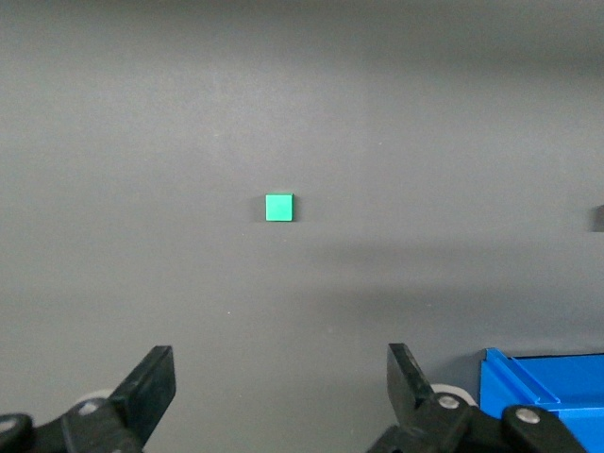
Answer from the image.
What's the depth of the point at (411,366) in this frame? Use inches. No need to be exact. That's 5 in.
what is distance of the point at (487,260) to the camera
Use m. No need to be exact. Close to 0.55 m.
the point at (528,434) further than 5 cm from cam Yes
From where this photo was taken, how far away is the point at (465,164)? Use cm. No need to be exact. 52 cm.
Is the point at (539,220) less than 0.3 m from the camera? No
